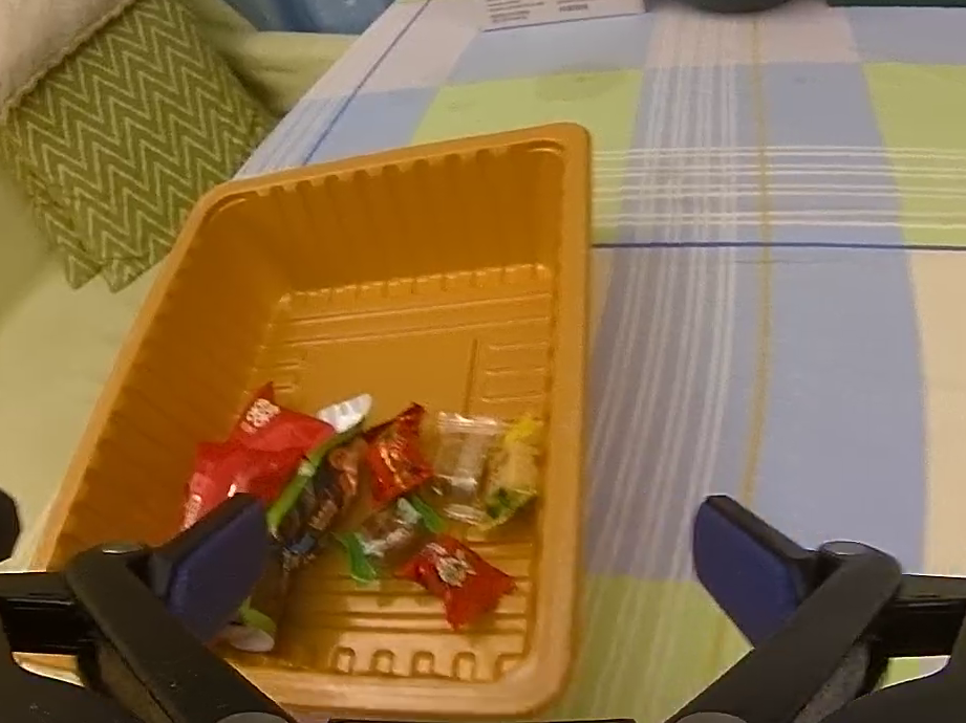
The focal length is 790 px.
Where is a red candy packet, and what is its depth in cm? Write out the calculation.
Position in the image: (450, 570)
Endpoints: (424, 545), (490, 611)
Size in the image = sqrt((490 - 424)^2 + (611 - 545)^2) = 93 px
Actual size: about 3.4 cm
Depth = focal length * actual size / size in the image = 790 * 3.4 / 93 = 28.9 cm
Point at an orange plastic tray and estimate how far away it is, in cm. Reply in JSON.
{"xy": [427, 277], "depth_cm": 41.0}
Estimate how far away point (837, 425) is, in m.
0.285
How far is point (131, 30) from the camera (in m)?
1.059
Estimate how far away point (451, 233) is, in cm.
39.4
